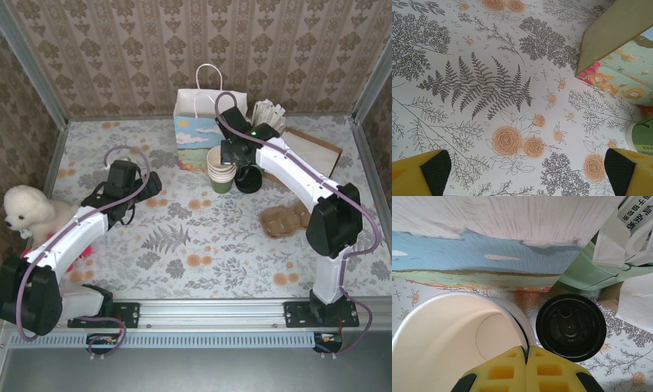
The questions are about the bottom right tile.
<question>Please give distance of point (400, 332) from the takeout coffee near (570, 326).</question>
<answer>about 0.202m</answer>
<question>How far from the camera would you say point (447, 343) is?</question>
<answer>about 0.134m</answer>
<question>Find the distance between point (617, 304) and point (621, 360).</question>
<answer>about 0.103m</answer>
